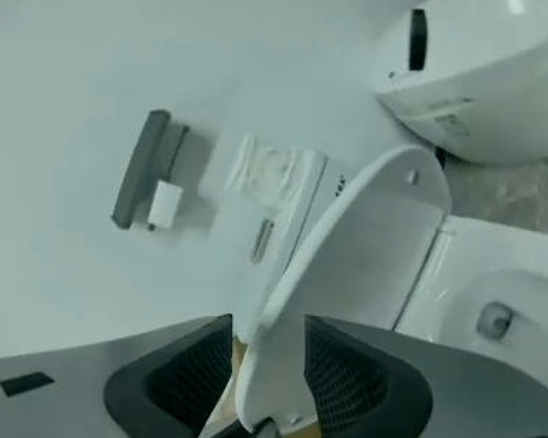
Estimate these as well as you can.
Operator: What is the distance between the camera and point [174, 162]? Tell me briefly.
Robot: Estimated at 20.4 inches.
Operator: Along the viewing direction, how far away is point [160, 172]? Answer in a sentence.
Robot: It's about 19.8 inches away.
Operator: Let me check the distance from point [422, 304] to point [269, 122]. Tell me briefly.
Robot: Looks like 22.2 inches.
